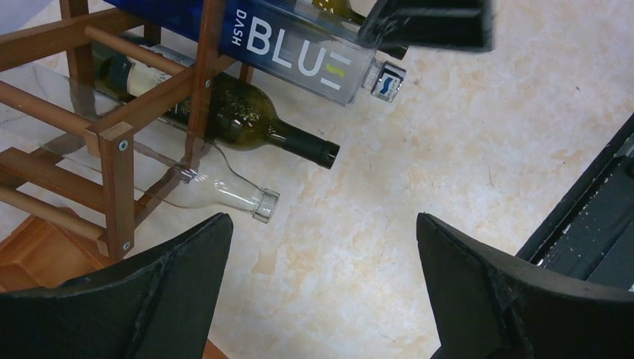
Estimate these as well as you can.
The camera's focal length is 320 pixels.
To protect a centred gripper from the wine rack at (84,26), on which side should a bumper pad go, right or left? left
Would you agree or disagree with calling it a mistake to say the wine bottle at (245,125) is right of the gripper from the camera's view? agree
